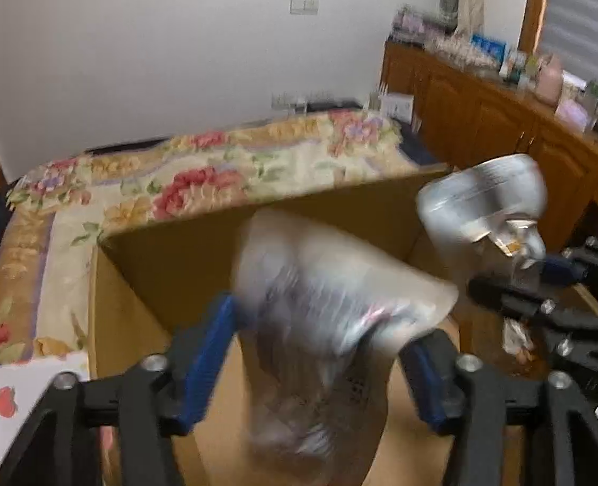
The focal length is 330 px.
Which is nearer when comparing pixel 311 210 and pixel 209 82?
pixel 311 210

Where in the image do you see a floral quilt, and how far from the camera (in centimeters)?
(211, 181), 91.9 centimeters

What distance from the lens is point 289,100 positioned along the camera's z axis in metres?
1.869

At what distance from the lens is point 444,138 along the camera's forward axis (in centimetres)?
159.1

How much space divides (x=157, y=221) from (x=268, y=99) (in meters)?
1.837

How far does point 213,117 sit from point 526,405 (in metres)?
1.965

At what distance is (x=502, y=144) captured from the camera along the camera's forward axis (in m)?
1.231

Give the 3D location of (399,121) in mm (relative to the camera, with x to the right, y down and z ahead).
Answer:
(411, -493, 1224)

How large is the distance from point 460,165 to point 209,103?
1.440 m

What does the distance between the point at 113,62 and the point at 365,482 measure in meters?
1.873

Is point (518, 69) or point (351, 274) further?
point (518, 69)

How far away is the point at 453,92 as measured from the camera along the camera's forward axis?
55.68 inches

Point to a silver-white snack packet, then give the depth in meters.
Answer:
[317, 287], 0.096 meters

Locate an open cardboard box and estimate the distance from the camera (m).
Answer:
(172,265), 0.223 m

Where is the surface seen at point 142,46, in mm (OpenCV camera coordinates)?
(-829, -987, 1317)

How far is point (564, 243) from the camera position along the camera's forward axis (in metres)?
1.037

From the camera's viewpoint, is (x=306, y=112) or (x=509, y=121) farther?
(x=306, y=112)

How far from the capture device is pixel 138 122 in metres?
1.605

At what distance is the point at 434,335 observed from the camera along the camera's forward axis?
0.089 meters

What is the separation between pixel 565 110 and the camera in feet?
3.084
